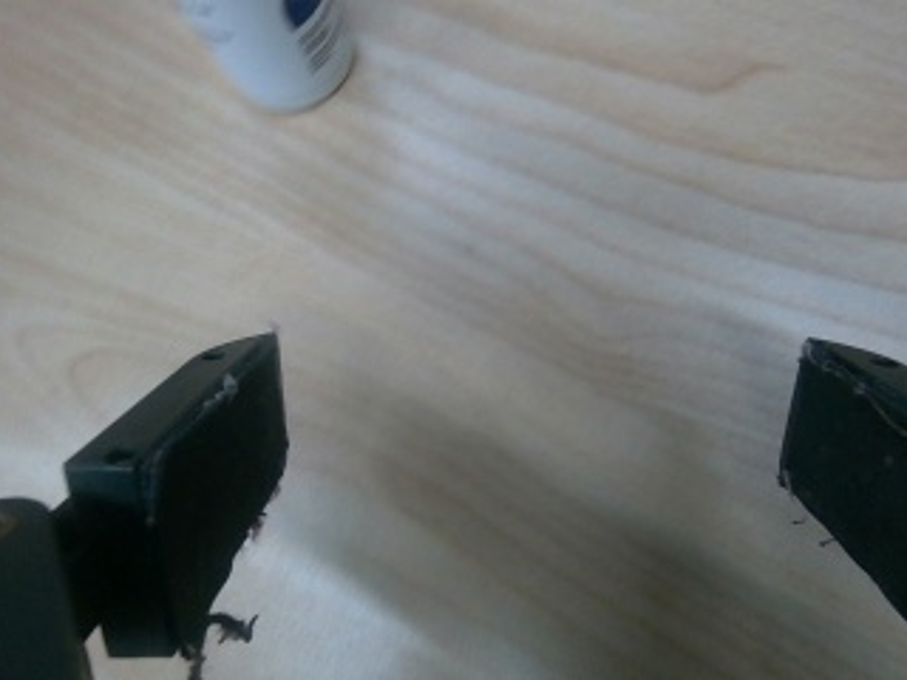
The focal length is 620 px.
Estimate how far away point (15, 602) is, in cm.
5.0
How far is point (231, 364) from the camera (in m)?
0.082
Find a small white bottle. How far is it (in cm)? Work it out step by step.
Pixel: (279, 41)
Endpoints: (216, 56), (352, 56)
Span in pixels = 352 - 216 = 136 px
True span ≈ 2.9 cm
Distance = focal length * true span / span in pixels = 620 * 2.9 / 136 = 13.2 cm
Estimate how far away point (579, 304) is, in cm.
12.8
